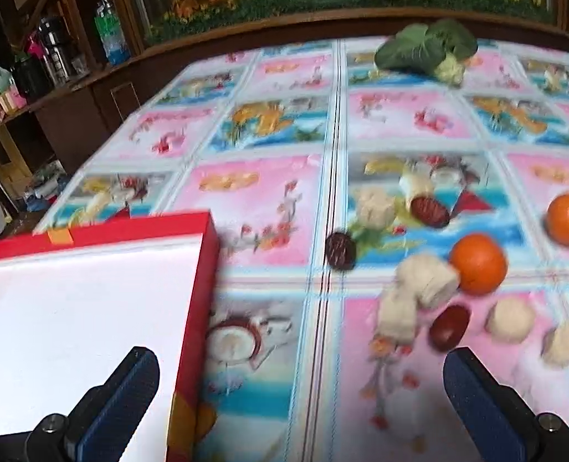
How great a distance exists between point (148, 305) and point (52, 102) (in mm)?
1557

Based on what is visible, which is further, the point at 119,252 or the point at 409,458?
the point at 119,252

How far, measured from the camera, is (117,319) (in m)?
0.193

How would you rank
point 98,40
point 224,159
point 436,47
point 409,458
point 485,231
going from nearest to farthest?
point 409,458, point 485,231, point 224,159, point 436,47, point 98,40

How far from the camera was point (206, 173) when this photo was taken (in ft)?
1.012

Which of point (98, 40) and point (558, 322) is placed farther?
point (98, 40)

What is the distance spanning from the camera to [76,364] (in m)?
0.169

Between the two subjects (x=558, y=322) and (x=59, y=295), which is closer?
(x=558, y=322)

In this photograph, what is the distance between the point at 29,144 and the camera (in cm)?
160.2

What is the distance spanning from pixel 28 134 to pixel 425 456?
90.05 inches

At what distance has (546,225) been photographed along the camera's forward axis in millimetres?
190

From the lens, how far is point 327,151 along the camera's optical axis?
11.58 inches

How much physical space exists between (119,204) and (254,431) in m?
0.247

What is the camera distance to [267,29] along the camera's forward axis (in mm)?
1112

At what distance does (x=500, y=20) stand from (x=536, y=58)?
802 mm

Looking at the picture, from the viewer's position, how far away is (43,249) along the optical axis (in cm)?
24.0

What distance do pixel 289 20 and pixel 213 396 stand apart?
1260mm

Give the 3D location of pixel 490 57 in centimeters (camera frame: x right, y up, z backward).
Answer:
(32.4, 28.6, -42.4)

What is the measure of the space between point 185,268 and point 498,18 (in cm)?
138.6

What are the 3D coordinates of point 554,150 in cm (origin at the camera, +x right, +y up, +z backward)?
(26.2, 8.4, -25.1)

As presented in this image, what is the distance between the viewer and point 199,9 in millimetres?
1134

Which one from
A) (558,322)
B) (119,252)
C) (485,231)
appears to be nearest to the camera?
(558,322)

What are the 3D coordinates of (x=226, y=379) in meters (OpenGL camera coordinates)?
(-0.030, -0.075, -0.160)
